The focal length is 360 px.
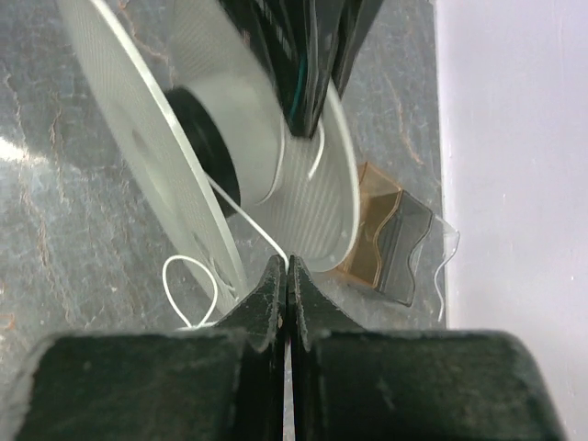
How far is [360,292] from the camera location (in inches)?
22.23

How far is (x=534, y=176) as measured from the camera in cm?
60.0

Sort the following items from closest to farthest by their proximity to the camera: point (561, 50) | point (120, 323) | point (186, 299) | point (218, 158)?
point (218, 158), point (120, 323), point (186, 299), point (561, 50)

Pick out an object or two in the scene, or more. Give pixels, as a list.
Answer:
- spool (130, 130)
- thin white cable (249, 219)

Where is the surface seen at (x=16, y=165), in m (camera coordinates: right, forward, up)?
(-0.259, 0.333, 0.052)

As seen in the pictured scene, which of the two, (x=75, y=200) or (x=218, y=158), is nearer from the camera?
(x=218, y=158)

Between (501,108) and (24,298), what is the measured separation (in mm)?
758

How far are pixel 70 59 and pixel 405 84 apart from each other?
0.54 metres

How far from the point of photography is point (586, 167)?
0.54 metres

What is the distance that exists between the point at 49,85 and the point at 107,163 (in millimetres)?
90

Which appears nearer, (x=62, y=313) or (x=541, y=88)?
(x=62, y=313)

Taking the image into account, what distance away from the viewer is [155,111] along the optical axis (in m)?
0.12

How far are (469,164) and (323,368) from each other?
75.1 centimetres

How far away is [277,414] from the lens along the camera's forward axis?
0.213 feet

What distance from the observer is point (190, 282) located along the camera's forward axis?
1.369 ft

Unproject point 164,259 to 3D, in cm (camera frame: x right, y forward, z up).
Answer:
(-14.4, 40.3, -4.3)

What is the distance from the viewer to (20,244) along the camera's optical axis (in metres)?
0.33

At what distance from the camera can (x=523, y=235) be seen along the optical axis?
611mm
